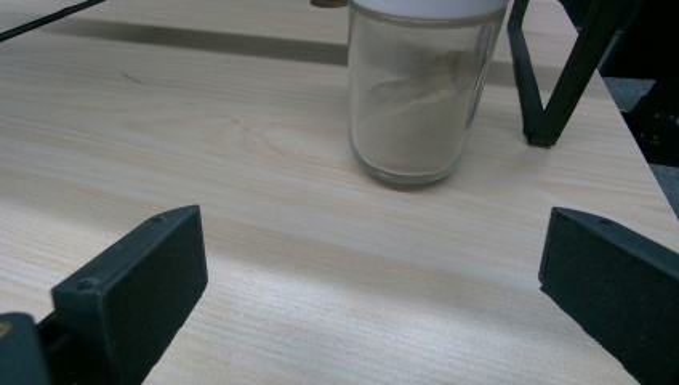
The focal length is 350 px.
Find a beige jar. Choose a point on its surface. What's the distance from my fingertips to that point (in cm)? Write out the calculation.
Where the fingertips would meet: at (366, 212), depth ≈ 11.2 cm
Beige jar: at (417, 97), depth ≈ 20.3 cm
Ahead = object depth − fingertip depth = 20.3 − 11.2 = 9.1 cm
Right of the fingertips ≈ 3.7 cm
Down from the fingertips ≈ -6.2 cm
Total distance = √(ahead² + right² + down²) = √(9.1² + 3.7² + (-6.2)²) = 11.6 cm
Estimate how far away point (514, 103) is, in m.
0.329
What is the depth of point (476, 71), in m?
0.202
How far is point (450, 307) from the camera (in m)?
0.184
